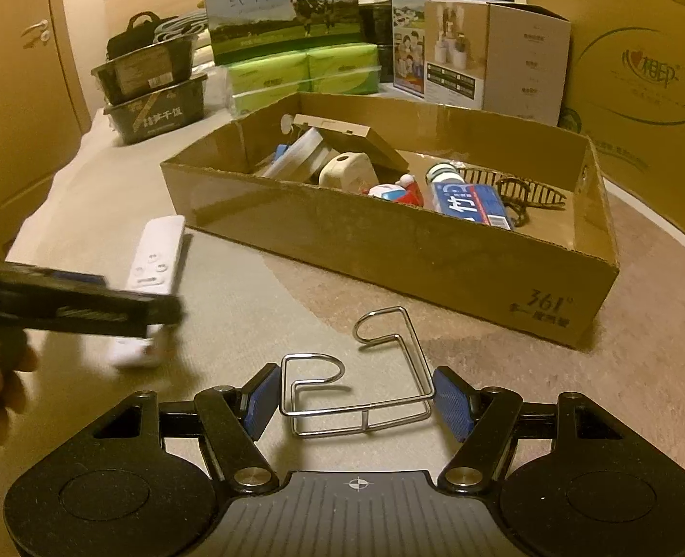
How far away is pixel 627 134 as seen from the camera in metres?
0.28

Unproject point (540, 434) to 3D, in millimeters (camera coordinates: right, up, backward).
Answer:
(51, -41, -77)

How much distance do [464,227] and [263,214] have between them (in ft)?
0.44

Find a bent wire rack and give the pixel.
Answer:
[359, 387]

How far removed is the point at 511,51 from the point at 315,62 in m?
0.34

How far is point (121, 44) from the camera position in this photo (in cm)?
106.9

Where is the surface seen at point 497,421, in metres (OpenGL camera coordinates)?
(0.036, -0.033, -0.074)

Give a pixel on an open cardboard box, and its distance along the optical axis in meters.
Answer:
(455, 271), 0.190 meters

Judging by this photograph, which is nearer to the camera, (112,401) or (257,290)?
(112,401)

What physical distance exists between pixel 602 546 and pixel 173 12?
1.81 m

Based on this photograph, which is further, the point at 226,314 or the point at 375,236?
the point at 226,314

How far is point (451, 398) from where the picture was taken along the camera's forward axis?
0.354ft

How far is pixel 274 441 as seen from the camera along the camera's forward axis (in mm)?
162

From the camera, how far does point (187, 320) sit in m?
0.22

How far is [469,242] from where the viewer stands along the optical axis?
17.3cm

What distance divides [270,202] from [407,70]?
0.50m

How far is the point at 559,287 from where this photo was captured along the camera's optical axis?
162mm

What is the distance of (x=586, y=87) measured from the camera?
312mm

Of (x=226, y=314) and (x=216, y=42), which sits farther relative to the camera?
(x=216, y=42)
